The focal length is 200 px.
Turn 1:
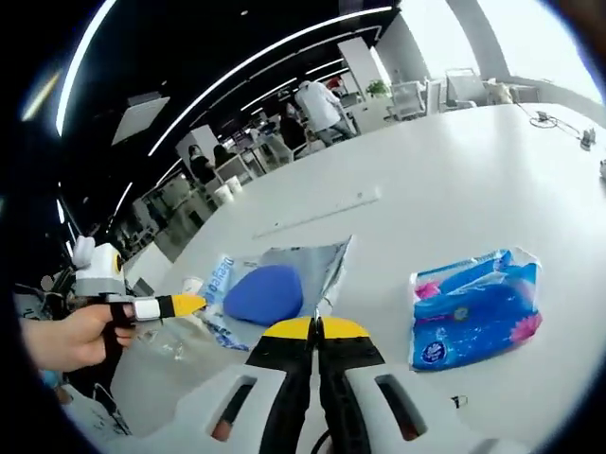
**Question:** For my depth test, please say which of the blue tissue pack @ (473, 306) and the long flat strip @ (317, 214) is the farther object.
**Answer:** the long flat strip

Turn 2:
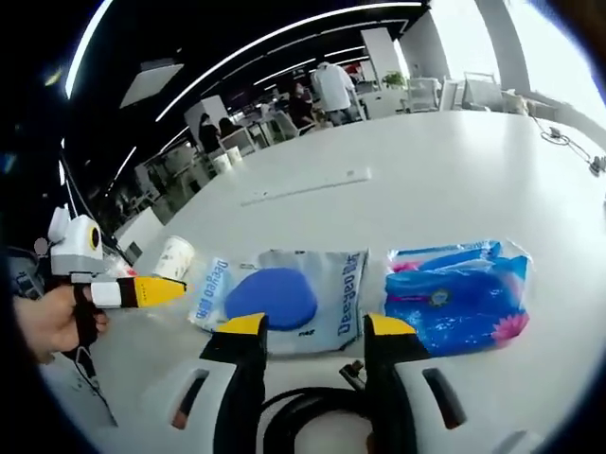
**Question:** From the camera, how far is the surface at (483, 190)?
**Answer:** 8.4 inches

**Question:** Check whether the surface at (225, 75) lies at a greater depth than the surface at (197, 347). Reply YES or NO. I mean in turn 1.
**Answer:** YES

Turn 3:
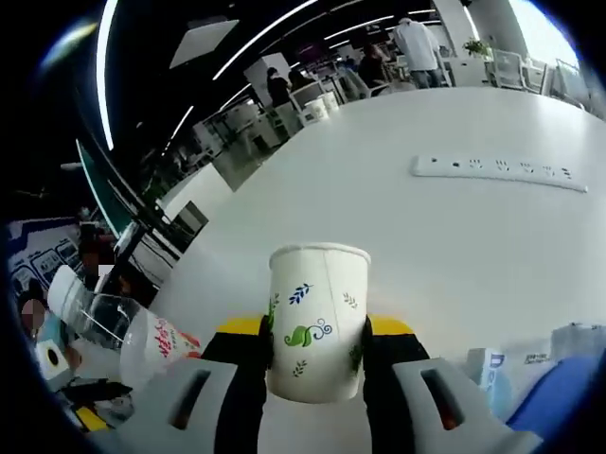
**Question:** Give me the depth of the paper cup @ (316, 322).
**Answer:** 3.4 inches

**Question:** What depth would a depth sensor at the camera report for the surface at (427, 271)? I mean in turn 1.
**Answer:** 7.6 inches

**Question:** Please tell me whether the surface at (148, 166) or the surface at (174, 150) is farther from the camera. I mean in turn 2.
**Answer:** the surface at (174, 150)

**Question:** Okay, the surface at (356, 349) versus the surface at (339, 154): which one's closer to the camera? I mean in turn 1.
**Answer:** the surface at (356, 349)

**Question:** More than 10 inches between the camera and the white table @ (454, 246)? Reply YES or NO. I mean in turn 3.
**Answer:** NO

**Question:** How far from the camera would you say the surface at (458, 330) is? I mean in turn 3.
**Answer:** 3.9 inches

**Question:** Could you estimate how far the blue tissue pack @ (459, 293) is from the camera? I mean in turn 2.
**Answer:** 4.6 inches

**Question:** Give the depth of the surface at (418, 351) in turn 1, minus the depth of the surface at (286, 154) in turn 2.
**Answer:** -22.1 inches

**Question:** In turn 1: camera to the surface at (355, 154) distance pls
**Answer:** 25.0 inches

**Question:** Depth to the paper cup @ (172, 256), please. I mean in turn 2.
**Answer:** 10.9 inches

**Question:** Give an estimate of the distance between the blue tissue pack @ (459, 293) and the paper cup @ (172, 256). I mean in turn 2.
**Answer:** 15.1 inches

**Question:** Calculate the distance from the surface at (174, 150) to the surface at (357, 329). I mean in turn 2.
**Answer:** 232.7 inches

